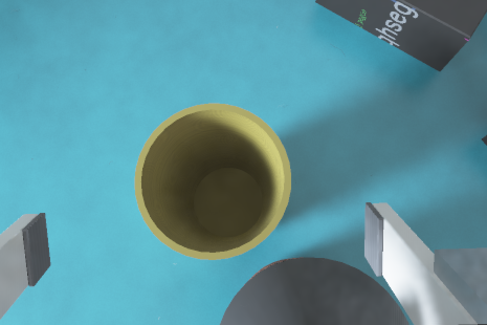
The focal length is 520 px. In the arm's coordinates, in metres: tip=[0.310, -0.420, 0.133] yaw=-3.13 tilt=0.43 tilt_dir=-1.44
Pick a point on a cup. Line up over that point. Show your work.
Cup: pixel (213, 181)
Spot straight below the gripper: (229, 243)
Error right in the image ≈ -0.013 m
Error up in the image ≈ 0.039 m
Image right, in the arm's axes = (cos(yaw), sin(yaw)) = (cos(-3.13), sin(-3.13)) = (-1.000, -0.012)
Image up, in the arm's axes = (-sin(yaw), cos(yaw)) = (0.012, -1.000)
Move = error right × image right + error up × image up = -0.013 × (-1.000, -0.012) + 0.039 × (0.012, -1.000) = (0.013, -0.039) m
New position = tip + move = (0.310, -0.420) + (0.013, -0.039) = (0.323, -0.459) m
Length of the move = √(0.013² + (-0.039)²) = 0.041 m
Lined up to begin with (within 0.02 m)? 0.041 ≥ 0.02, so no
